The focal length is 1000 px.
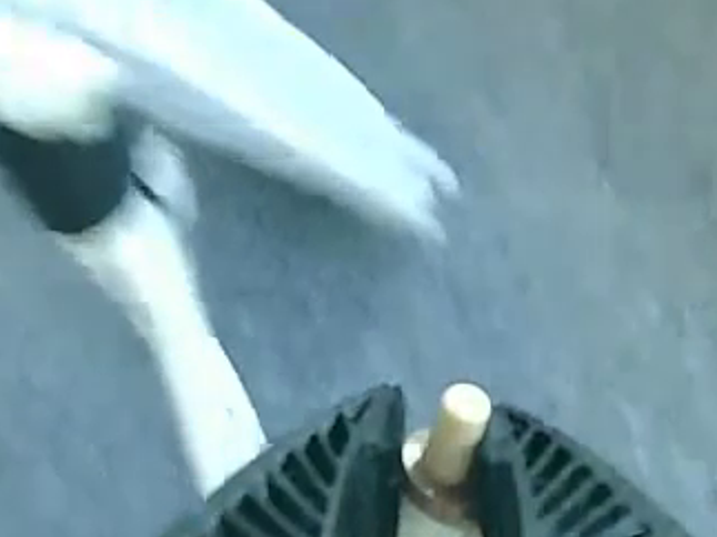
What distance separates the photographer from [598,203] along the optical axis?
12.81 inches

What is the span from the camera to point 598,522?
0.101 meters

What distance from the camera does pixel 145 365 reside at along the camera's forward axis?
0.303 metres

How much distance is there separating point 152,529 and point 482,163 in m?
0.150

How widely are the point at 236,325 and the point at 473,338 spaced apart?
0.235ft

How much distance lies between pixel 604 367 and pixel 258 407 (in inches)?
4.13

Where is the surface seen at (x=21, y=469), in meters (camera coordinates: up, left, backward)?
(-0.055, 0.091, -0.292)

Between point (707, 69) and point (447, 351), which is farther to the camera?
point (707, 69)

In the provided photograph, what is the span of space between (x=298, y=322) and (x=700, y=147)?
15.0 cm

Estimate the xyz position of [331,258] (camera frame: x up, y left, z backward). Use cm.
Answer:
(0.3, 0.8, -31.6)

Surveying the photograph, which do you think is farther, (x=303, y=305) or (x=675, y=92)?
(x=675, y=92)

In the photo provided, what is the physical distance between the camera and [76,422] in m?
0.297

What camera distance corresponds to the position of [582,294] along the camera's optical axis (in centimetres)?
31.3

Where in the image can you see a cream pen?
(449, 431)

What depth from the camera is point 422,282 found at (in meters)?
0.314

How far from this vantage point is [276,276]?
31.4 centimetres

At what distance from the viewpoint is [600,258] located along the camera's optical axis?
31.8cm
